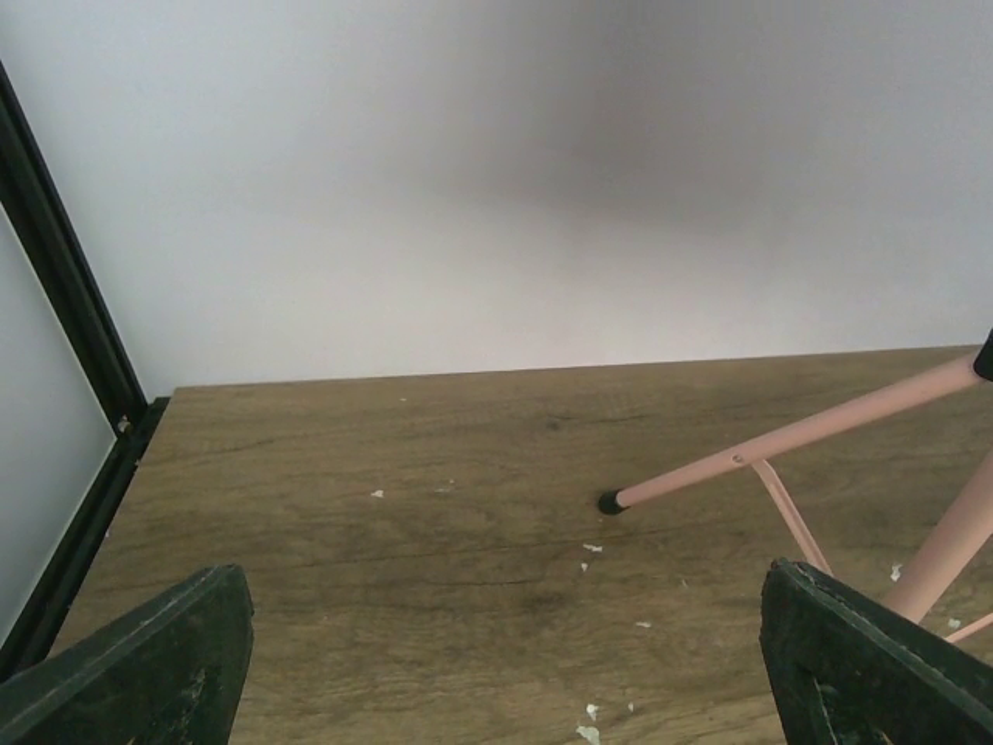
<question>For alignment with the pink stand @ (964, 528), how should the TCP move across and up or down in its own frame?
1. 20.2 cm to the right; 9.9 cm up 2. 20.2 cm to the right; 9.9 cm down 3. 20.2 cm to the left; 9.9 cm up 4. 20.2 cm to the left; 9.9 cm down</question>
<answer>2</answer>
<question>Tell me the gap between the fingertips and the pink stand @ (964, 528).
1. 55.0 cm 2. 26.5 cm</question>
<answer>2</answer>
